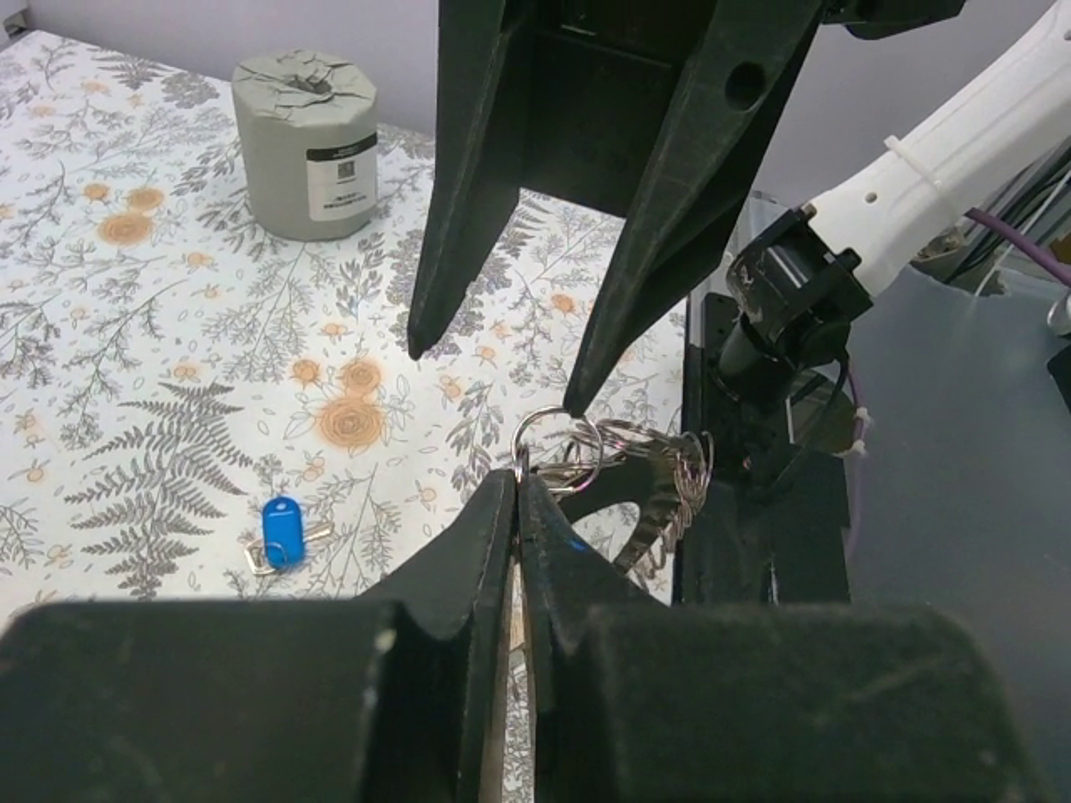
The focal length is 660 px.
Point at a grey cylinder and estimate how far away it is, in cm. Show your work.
Location: (303, 101)
Edge pixels: (304, 51), (304, 240)
Apparent size = 240 − 51 = 189 px
Actual size ≈ 14.8 cm
Depth = focal length × actual size / apparent size = 660 × 14.8 / 189 = 51.7 cm
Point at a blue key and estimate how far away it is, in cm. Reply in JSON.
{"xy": [285, 536], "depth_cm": 39.0}
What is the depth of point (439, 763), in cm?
4.7
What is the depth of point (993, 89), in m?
0.352
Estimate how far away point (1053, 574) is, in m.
0.486
